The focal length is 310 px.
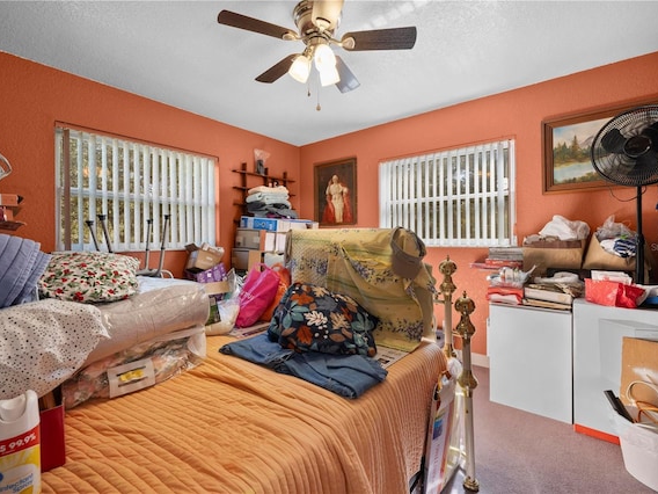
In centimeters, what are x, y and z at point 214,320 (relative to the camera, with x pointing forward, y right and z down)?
(164, -61, 39)

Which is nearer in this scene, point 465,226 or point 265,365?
point 265,365

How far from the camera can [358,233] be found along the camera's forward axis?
1.67 meters

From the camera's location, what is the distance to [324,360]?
4.06ft

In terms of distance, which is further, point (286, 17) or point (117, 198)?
point (117, 198)

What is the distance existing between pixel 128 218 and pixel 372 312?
8.26 feet

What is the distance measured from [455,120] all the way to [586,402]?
2604mm

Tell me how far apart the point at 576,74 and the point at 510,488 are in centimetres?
305

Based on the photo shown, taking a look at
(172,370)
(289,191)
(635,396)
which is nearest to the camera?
(172,370)

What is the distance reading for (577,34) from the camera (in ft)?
6.93

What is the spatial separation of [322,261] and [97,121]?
2427 mm

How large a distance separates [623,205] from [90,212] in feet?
14.1

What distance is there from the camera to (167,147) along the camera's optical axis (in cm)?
306

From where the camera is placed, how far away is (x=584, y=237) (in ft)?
8.06

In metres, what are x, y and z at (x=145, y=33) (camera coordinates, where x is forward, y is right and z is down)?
(2.00, -1.21, -1.40)

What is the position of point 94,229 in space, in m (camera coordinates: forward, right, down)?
(2.62, -2.03, -0.15)

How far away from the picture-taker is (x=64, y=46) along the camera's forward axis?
6.93 ft

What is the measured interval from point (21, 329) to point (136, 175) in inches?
103

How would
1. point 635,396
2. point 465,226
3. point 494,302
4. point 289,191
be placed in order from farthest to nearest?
point 289,191 > point 465,226 > point 494,302 > point 635,396

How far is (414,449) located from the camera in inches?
47.9

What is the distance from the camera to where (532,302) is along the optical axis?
2.33 meters

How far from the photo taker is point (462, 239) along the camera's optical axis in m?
3.22

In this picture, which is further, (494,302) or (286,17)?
(494,302)
